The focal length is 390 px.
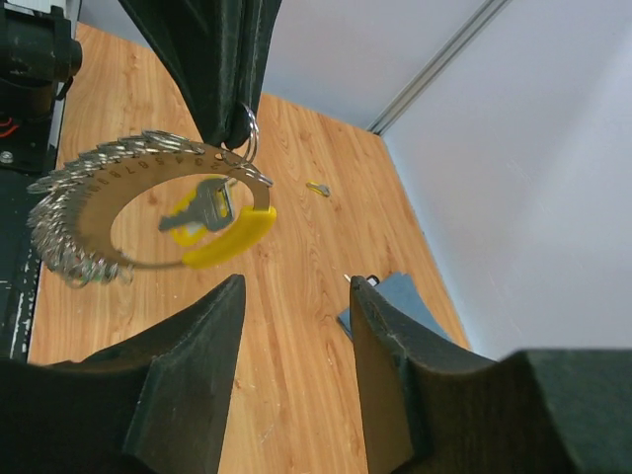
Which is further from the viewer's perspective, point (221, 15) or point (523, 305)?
point (523, 305)

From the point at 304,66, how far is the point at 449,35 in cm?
34.5

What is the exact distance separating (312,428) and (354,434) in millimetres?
65

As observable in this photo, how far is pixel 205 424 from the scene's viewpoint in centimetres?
9.5

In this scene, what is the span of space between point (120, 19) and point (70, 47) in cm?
36.2

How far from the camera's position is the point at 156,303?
1.476 ft

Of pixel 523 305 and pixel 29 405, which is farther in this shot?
pixel 523 305

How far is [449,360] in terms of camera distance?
0.069m

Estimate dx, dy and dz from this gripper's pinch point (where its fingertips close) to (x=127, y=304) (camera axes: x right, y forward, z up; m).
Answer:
(-0.202, 0.282, -0.059)

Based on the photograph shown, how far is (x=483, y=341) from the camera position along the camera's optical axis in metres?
0.757

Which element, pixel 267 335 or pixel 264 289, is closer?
pixel 267 335

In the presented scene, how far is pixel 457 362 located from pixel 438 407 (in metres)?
0.020

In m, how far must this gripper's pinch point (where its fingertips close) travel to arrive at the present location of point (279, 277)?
0.433

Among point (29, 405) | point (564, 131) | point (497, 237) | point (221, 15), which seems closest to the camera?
point (29, 405)

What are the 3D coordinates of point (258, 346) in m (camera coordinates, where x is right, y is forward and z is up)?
(-0.071, 0.495, -0.144)

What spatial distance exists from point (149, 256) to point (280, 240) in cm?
21.0

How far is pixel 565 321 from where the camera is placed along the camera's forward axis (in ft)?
2.127

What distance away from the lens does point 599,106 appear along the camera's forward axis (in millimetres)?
648

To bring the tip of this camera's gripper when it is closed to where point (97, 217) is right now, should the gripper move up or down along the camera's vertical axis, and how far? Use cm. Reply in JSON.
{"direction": "up", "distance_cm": 2.6}

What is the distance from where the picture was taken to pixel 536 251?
70.0 cm

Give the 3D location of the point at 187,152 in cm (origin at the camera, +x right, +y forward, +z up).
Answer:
(-4.5, 13.7, 2.9)

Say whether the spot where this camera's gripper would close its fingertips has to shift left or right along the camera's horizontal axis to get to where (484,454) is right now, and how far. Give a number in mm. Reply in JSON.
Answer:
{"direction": "right", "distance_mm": 26}

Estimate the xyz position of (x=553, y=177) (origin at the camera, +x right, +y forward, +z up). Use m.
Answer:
(0.438, 0.694, 0.105)

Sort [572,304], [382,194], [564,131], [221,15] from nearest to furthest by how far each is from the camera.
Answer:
[221,15] → [572,304] → [564,131] → [382,194]

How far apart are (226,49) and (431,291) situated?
72.7 cm

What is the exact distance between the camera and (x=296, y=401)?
1.584 ft

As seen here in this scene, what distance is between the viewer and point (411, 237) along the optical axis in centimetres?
84.9
